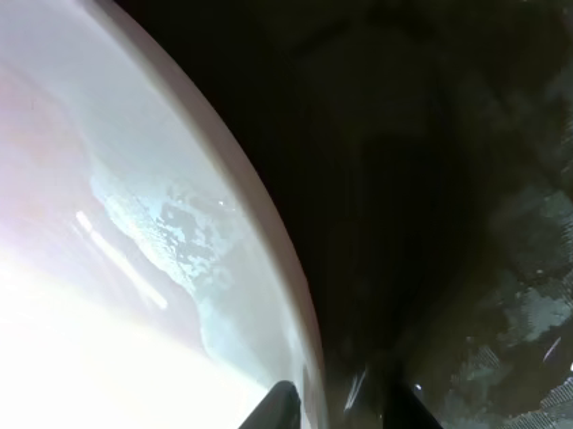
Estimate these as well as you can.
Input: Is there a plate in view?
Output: Yes.
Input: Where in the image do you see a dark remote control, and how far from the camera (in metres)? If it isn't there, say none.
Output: none
